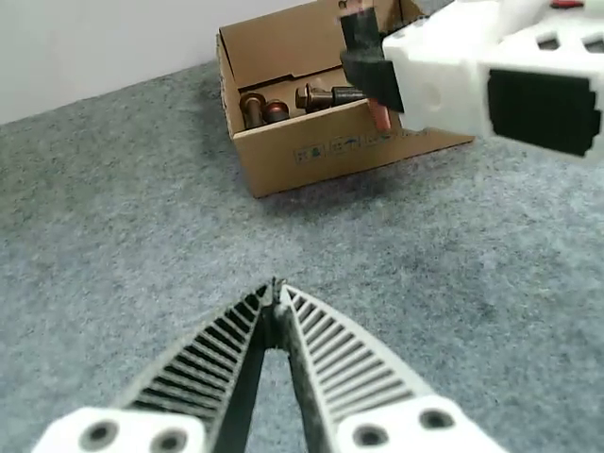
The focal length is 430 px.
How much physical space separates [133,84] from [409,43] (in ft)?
1.124

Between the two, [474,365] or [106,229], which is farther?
[106,229]

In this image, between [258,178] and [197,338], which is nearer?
[197,338]

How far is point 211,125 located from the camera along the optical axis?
353 mm

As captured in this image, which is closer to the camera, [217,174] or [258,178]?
[258,178]

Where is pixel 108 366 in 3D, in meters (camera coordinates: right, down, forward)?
(-0.100, 0.073, 0.222)

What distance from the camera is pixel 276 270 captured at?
244 millimetres

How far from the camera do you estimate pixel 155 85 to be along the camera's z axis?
415 millimetres

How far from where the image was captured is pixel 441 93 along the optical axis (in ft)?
0.513

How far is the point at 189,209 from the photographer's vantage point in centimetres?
29.1

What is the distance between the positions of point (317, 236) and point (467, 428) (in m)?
0.185

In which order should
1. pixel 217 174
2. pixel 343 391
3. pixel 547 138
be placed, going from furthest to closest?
pixel 217 174 > pixel 547 138 > pixel 343 391

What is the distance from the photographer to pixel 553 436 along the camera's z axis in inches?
6.59

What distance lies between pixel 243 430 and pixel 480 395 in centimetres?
12.7

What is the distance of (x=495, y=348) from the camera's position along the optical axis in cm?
19.4

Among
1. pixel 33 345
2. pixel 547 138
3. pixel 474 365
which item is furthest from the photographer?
pixel 33 345

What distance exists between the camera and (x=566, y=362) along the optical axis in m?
0.184

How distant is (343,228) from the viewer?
0.836 ft

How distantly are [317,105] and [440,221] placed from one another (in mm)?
126

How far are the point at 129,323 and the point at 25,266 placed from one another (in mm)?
101

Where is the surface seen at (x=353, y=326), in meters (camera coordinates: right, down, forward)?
(0.013, 0.024, 0.103)

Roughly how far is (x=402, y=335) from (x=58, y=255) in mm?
225

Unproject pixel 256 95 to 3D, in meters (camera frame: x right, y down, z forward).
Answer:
(-0.036, -0.103, 0.337)
